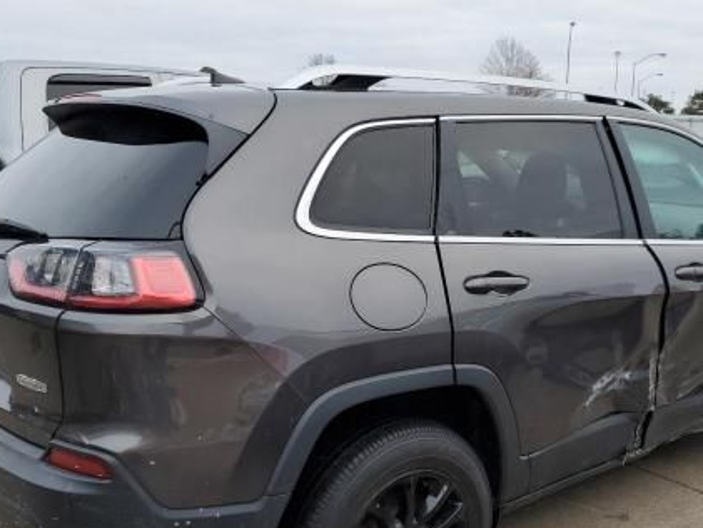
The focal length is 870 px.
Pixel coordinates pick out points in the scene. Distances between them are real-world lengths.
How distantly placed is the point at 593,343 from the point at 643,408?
0.47 m

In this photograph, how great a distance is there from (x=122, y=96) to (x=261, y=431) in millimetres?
1087

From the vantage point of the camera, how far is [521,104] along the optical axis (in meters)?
3.03

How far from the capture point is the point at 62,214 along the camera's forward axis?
2.46 meters

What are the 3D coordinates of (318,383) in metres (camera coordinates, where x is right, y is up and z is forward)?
(-0.09, -0.31, 2.27)

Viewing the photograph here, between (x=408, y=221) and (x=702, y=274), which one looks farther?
(x=702, y=274)

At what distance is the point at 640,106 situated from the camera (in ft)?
11.8

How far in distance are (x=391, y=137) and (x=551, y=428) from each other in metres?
1.10

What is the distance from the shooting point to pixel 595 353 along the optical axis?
2915mm

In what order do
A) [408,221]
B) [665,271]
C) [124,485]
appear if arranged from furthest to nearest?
[665,271], [408,221], [124,485]

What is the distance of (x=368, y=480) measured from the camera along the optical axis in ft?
7.71

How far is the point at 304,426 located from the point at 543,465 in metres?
1.01

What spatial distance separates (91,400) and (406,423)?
886 millimetres

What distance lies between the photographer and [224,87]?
8.66ft

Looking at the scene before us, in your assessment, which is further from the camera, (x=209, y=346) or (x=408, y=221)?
(x=408, y=221)

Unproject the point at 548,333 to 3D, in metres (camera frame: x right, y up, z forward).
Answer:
(0.63, -0.22, 2.75)

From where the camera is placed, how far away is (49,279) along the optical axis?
7.37 feet

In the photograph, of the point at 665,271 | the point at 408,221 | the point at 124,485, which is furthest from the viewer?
the point at 665,271

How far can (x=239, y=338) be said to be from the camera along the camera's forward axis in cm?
216

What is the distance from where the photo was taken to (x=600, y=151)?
3.19 m

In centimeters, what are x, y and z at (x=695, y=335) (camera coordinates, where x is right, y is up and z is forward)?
(134, -27, 330)

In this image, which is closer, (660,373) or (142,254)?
(142,254)

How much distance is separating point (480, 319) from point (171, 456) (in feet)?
3.20
